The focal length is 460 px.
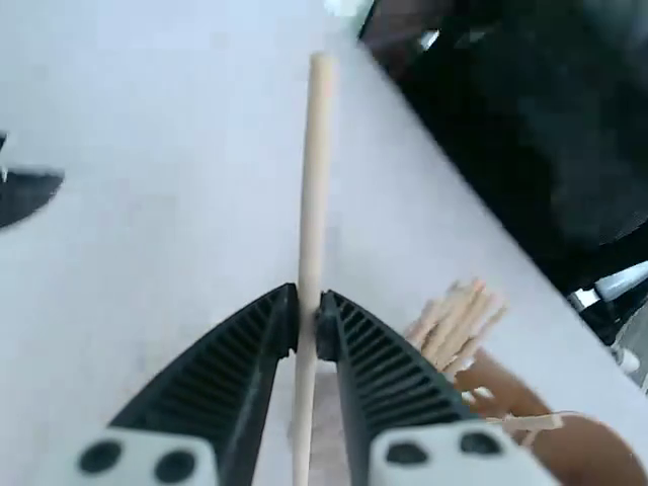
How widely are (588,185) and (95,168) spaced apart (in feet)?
1.646

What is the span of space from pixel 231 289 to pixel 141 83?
229 millimetres

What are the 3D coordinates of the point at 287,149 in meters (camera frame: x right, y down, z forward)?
(-0.033, -0.089, 0.478)

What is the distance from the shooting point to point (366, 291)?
1.408 feet

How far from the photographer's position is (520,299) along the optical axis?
0.484 m

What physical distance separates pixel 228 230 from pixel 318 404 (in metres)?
0.168

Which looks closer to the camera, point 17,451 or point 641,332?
point 17,451

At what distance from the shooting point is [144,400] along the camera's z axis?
0.291 ft

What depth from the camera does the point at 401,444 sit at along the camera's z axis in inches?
3.02

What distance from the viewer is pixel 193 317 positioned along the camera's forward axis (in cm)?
36.6

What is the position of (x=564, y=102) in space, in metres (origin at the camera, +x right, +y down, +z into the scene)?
(0.259, -0.140, 0.486)

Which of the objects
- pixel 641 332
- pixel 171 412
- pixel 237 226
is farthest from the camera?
pixel 641 332

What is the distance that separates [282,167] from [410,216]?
145mm

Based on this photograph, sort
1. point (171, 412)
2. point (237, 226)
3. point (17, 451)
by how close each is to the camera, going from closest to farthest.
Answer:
point (171, 412), point (17, 451), point (237, 226)

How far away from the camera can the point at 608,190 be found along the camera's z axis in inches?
19.53

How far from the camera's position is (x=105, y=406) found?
318 millimetres

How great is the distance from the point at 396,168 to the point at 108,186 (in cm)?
29.4

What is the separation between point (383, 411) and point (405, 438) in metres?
0.010

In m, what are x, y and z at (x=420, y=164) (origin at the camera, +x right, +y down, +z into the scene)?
(0.118, -0.082, 0.530)

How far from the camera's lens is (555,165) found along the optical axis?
20.67 inches

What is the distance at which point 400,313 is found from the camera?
0.429m

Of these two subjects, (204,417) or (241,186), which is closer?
(204,417)

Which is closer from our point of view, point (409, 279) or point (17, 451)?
point (17, 451)
